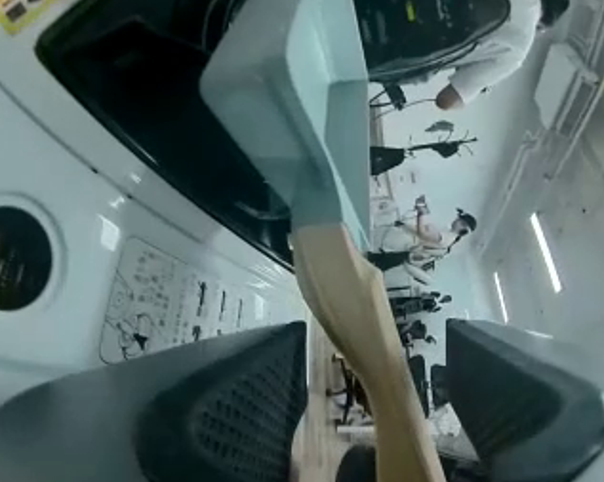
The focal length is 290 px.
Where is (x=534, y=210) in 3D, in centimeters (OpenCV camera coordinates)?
(366.8, -36.3, 361.9)

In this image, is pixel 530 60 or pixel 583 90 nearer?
pixel 583 90

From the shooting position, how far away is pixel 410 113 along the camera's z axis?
332.3 centimetres

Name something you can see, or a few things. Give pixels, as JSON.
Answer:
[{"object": "wooden handle", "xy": [328, 277]}]

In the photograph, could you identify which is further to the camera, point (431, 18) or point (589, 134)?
point (589, 134)

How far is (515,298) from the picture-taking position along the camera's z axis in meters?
4.939

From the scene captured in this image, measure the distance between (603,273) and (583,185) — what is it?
1275 millimetres

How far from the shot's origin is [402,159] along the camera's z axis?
8.593 ft

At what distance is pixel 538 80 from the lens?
96.89 inches

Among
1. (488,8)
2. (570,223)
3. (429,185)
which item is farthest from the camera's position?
(429,185)

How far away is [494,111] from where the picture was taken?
3050 millimetres

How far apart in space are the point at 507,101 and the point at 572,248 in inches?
102.25

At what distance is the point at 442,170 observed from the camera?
4.300 meters

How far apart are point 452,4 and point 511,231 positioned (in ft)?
18.884

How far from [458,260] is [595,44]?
4.971m

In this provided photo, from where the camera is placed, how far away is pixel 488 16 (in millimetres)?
485

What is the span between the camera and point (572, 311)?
3438 millimetres

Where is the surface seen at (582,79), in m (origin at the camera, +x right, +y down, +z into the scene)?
(2.673, -1.511, 1.646)
